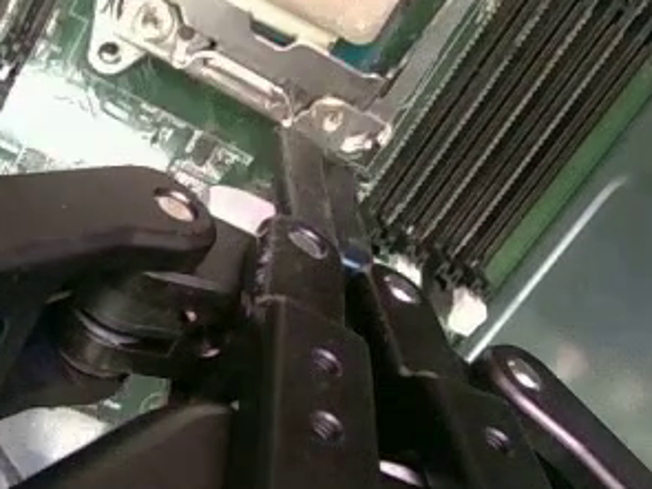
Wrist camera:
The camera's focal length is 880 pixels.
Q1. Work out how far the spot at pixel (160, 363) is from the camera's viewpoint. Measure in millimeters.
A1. 111 mm

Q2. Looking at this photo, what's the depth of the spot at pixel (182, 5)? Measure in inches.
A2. 7.5 in

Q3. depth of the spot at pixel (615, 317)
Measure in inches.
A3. 8.1 in

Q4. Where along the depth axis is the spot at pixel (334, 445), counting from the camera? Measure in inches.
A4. 3.2 in

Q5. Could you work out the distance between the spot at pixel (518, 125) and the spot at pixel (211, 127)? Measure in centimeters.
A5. 7.6 cm

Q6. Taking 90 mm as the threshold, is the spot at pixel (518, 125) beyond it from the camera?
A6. yes

